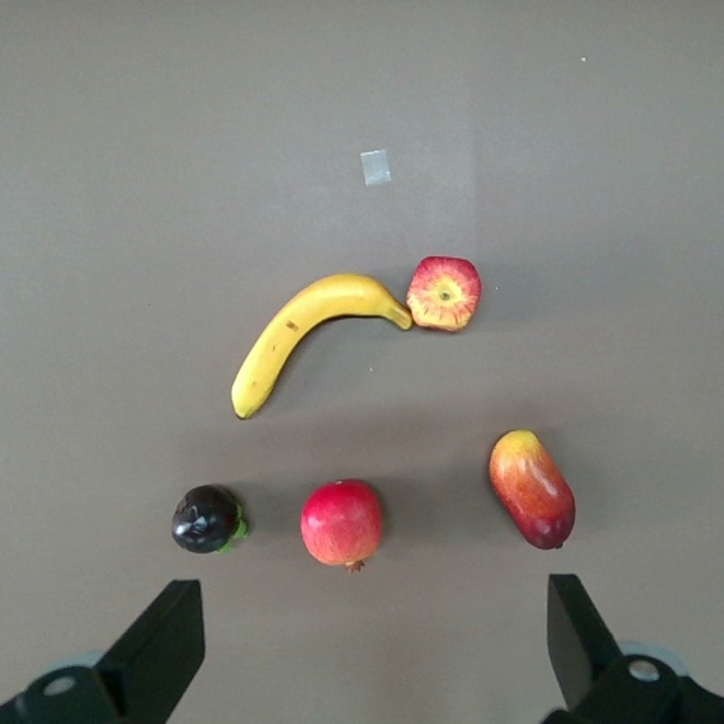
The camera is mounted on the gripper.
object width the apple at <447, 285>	6 centimetres
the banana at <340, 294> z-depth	52 centimetres
